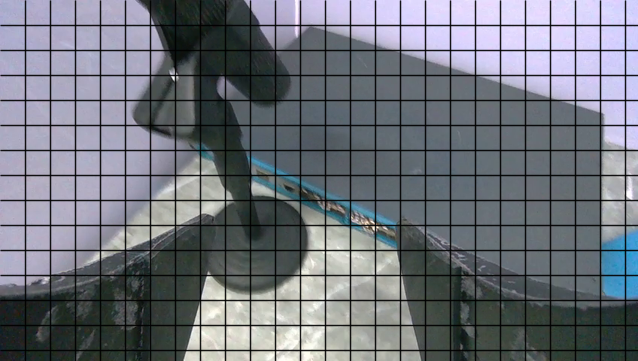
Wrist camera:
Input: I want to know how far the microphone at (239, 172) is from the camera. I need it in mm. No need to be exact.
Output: 243
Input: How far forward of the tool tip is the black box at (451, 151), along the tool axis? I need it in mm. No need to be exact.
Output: 185
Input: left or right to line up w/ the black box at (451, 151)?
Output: right
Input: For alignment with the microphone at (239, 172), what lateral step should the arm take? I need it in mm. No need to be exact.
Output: left 53
